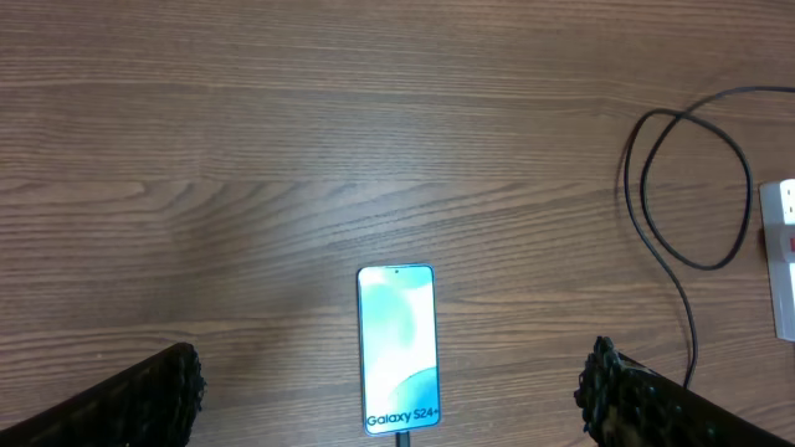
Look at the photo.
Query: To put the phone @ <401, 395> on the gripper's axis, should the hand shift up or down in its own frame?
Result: down
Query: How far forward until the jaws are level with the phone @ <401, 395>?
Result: 20.5 centimeters
